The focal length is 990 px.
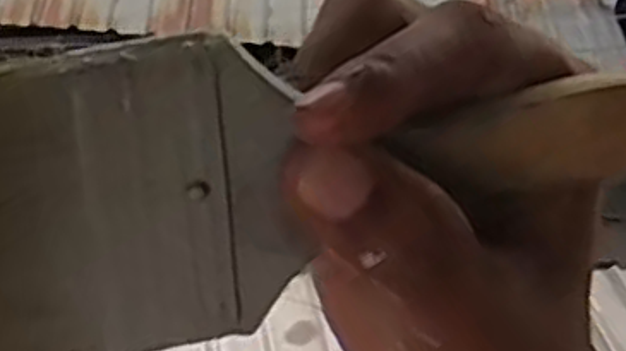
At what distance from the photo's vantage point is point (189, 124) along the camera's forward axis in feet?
0.576

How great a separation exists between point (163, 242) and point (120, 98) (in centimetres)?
2.8

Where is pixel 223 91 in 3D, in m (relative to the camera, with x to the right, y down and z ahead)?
(-0.016, -0.015, 0.177)

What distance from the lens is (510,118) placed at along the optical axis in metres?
0.199

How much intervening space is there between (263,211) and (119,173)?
0.028 m

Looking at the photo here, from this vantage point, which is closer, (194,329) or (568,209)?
(194,329)

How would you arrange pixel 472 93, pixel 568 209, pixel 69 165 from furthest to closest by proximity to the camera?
pixel 568 209 > pixel 472 93 > pixel 69 165

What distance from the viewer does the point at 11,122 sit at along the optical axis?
165mm

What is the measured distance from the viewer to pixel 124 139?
17.3 centimetres

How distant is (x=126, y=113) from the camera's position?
172 millimetres

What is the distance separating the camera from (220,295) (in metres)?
0.188

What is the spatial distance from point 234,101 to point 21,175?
4.0 centimetres

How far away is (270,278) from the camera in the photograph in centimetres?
19.1

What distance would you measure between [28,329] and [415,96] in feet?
0.270

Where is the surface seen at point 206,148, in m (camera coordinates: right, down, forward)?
(-0.019, -0.005, 0.178)

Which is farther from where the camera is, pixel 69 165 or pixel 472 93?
pixel 472 93

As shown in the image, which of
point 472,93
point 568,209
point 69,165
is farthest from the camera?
point 568,209

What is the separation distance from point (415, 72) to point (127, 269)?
6.4 cm

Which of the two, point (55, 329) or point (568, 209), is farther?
point (568, 209)

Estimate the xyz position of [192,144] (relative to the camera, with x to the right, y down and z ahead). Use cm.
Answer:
(-2.2, -0.6, 17.7)

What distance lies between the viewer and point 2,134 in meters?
0.164

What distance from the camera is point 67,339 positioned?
0.594 ft
